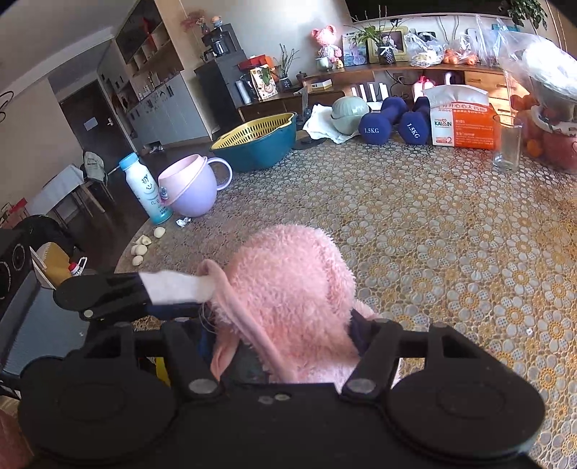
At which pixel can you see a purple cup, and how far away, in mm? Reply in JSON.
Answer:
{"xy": [190, 189], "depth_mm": 408}

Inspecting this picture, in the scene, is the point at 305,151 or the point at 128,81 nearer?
the point at 305,151

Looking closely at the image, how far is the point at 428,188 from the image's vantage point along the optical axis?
318 mm

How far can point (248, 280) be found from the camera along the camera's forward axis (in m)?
0.107

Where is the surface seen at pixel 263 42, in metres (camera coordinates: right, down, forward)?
(-0.189, -1.856, 1.928)

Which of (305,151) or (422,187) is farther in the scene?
(305,151)

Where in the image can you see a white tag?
[173, 286]

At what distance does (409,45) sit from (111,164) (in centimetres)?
478.4

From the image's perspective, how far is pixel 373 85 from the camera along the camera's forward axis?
1543mm

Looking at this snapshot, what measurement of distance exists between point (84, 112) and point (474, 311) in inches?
213.89

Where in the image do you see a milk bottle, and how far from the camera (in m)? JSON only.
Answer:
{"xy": [144, 188], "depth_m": 0.459}

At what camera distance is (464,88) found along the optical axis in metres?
0.312

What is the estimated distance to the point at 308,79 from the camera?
1670 mm

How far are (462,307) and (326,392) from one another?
0.641 ft

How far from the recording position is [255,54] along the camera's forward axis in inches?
81.61

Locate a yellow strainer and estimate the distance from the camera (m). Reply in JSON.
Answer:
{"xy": [260, 139], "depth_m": 0.449}

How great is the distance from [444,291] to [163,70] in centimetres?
375.3

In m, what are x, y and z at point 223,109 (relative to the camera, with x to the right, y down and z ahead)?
(-0.620, -1.391, 2.423)

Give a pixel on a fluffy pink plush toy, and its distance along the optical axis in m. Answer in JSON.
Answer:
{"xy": [288, 288], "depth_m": 0.105}

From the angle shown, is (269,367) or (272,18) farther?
(272,18)

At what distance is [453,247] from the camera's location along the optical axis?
235 millimetres

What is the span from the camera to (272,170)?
1.681 feet
